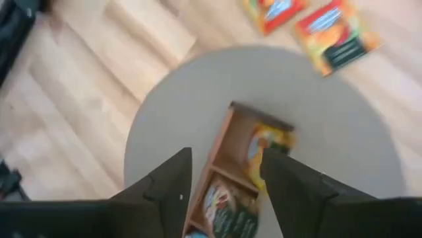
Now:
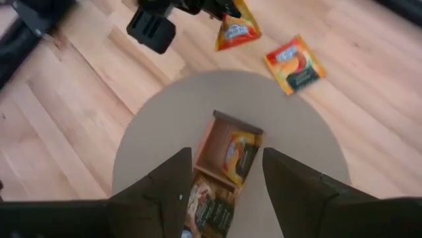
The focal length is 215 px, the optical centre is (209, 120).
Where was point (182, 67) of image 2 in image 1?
[193, 44]
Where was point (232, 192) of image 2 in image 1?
[255, 198]
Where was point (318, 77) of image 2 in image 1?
[367, 50]
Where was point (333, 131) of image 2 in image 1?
[384, 121]
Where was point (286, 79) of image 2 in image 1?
[323, 54]
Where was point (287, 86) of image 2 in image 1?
[323, 64]
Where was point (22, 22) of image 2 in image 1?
[12, 1]
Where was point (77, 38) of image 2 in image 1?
[72, 14]
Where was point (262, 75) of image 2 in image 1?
[292, 50]
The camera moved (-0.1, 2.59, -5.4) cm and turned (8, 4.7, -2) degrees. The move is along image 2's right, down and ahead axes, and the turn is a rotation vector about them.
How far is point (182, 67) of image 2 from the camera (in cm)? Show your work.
Same point in image 1: (193, 44)
Lens distortion: small
Corrected for the turn = (193, 44) rotated by (-8, -4.7, 2) degrees = (178, 75)
Parallax in y = 75 - 67 = 8 px, too small to triangulate
Depth ≈ 37.7 cm
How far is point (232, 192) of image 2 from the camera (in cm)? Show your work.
Same point in image 1: (255, 198)
Lens distortion: small
Corrected for the turn = (255, 198) rotated by (-8, -4.7, 2) degrees = (236, 234)
Parallax in y = 234 - 192 = 42 px
Pixels from centre = 234 - 120 = 114 px
Depth = (focal length · move down - pixels from centre · move ahead) / parallax = (215 · 2.59 - 114 · (-5.4)) / 42 = (556.85 - (-615.6)) / 42 = 1172.45 / 42 = 27.9 cm
